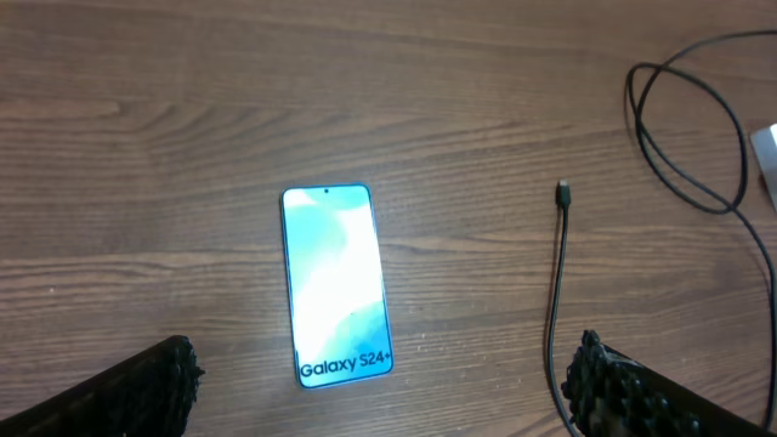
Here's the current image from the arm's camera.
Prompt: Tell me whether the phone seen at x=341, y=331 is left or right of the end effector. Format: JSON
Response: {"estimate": "left"}

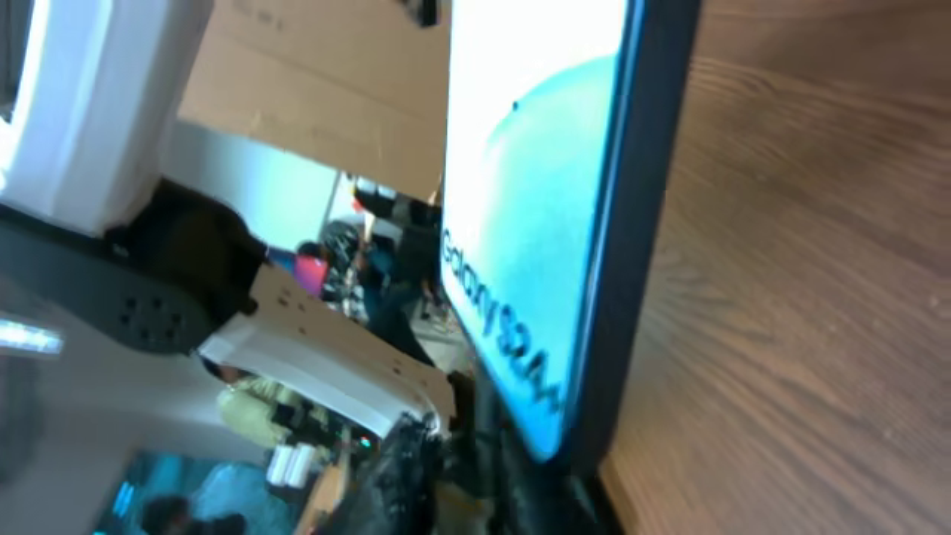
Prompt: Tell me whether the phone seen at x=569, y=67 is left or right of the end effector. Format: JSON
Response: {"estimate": "right"}

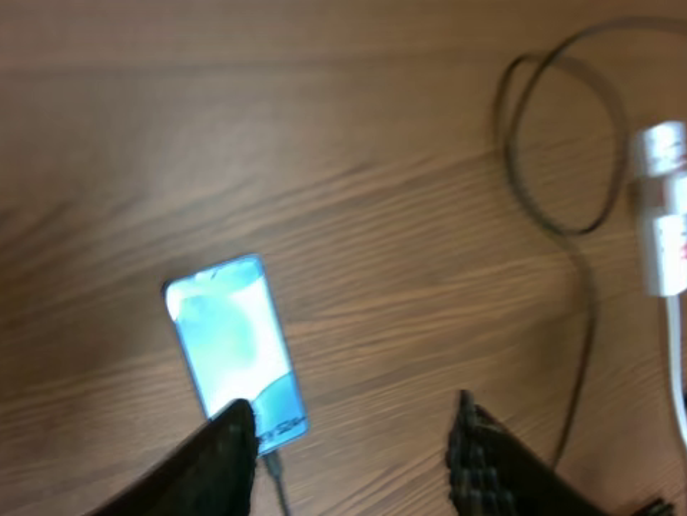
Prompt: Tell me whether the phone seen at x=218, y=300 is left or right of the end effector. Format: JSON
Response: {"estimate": "left"}

